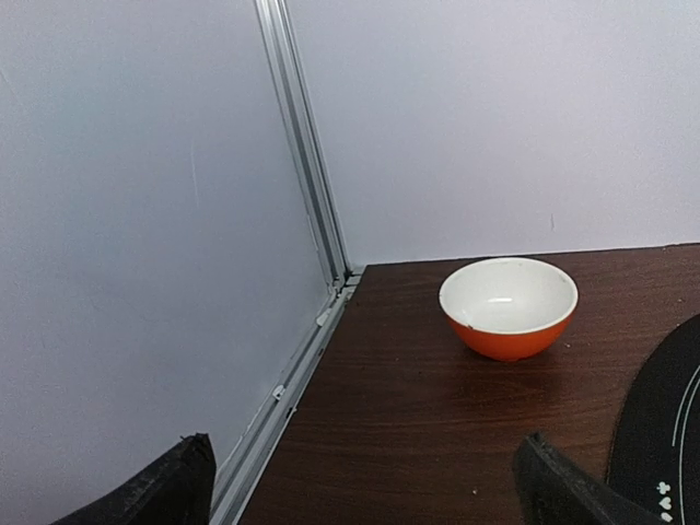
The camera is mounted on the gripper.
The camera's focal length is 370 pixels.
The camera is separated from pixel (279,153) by 41.8 centimetres.
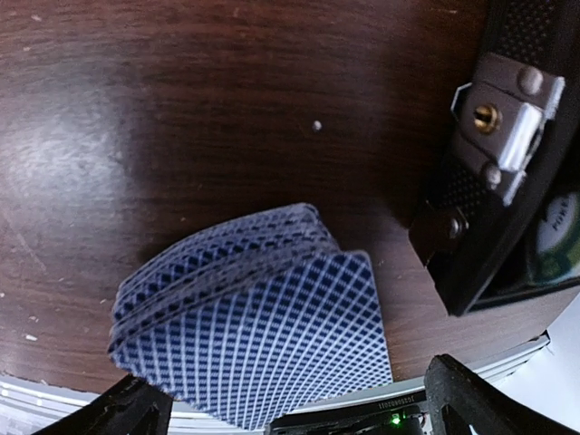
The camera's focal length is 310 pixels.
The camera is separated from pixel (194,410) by 16.6 centimetres.
